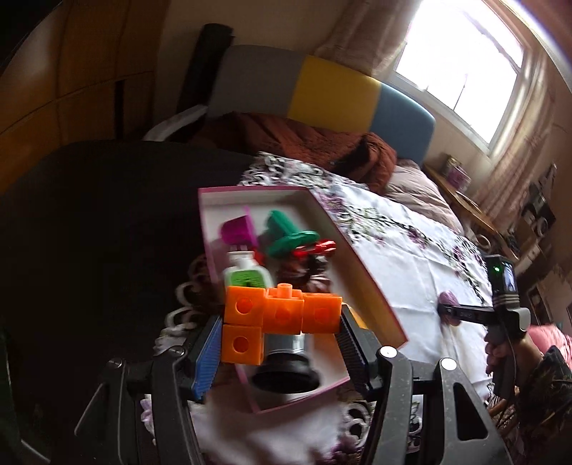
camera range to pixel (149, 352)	169 millimetres.
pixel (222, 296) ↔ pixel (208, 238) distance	115 millimetres.
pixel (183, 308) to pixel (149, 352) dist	62 millimetres.
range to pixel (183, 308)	212 millimetres.
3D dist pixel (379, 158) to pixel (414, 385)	811 millimetres.
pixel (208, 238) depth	283 millimetres.
